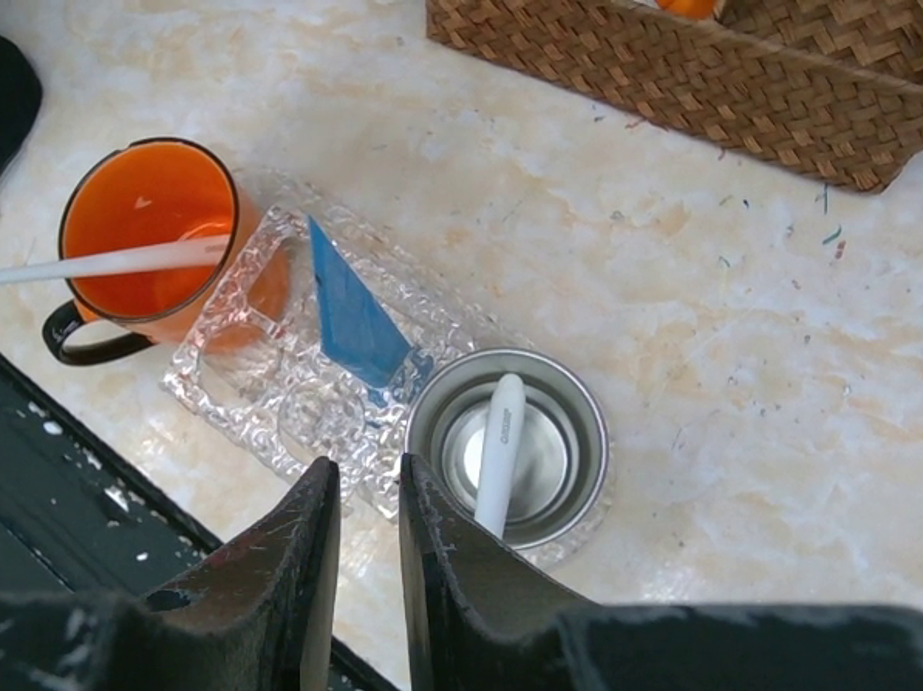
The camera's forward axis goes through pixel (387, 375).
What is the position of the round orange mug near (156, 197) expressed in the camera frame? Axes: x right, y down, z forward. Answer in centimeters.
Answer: (-11.8, -9.1, 34.2)
